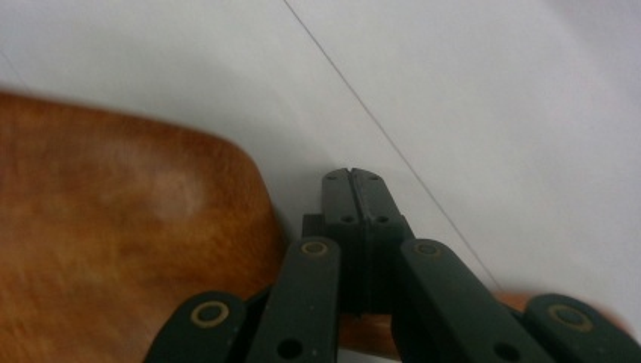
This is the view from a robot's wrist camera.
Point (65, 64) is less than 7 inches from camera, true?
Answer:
Yes.
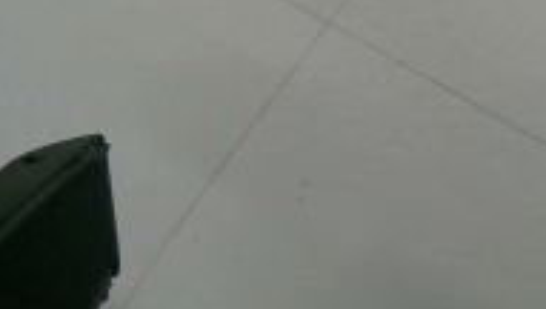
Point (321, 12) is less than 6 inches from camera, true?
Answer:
No.
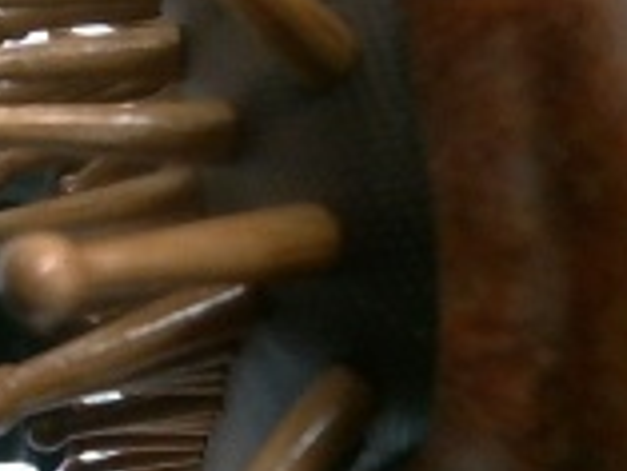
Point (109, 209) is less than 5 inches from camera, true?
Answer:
Yes.
